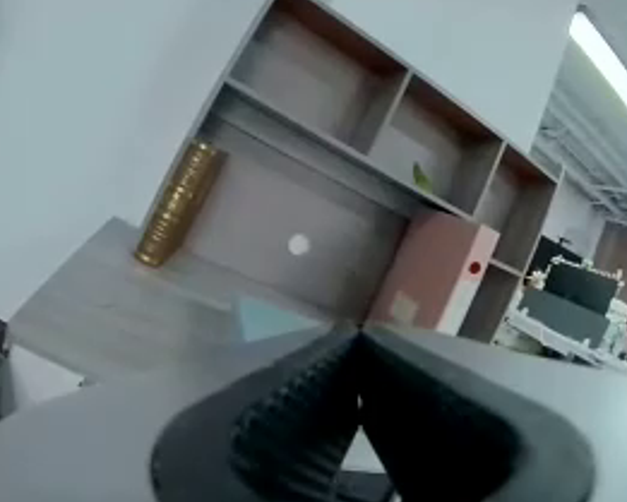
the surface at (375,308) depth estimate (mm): 870
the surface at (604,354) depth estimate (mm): 2044
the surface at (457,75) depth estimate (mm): 808
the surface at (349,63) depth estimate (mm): 718
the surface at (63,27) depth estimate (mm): 548
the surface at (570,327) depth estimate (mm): 2316
